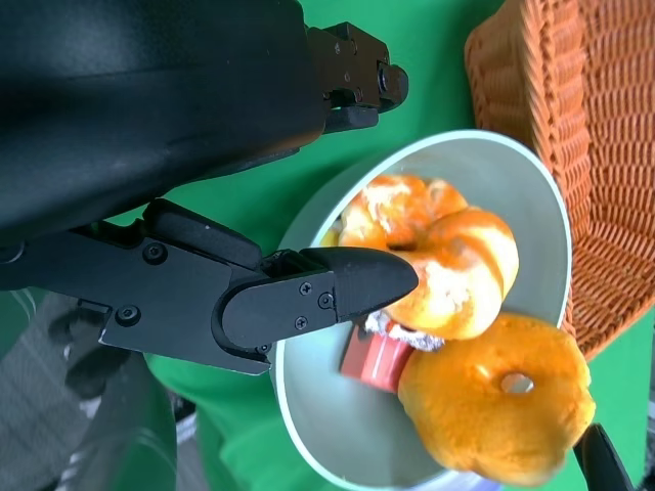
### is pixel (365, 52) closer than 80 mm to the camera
no

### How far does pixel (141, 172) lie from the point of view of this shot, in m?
0.071 m

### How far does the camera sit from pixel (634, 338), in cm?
54.8 cm

